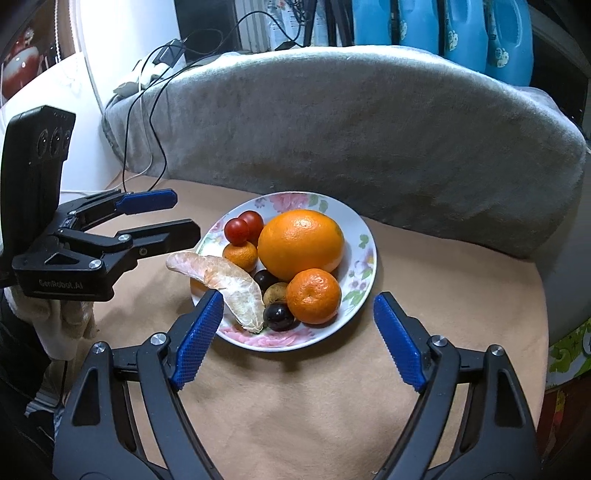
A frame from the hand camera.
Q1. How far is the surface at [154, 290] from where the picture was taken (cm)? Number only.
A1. 22.9

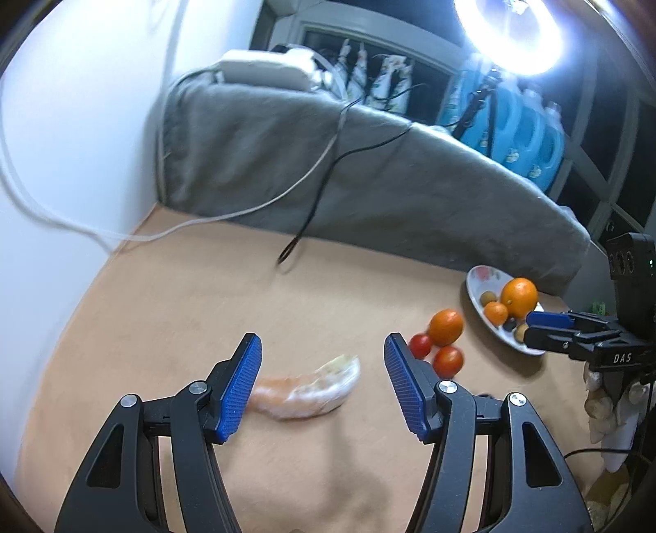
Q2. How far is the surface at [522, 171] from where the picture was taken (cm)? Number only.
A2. 48.5

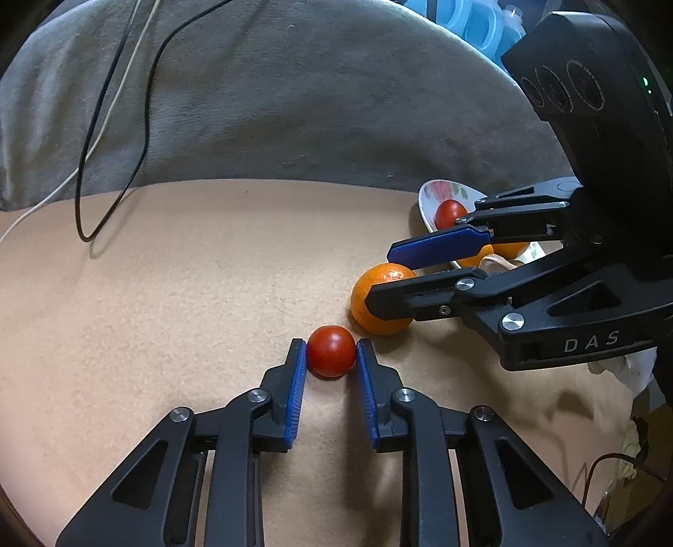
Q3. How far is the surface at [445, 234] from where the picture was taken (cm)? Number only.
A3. 12.8

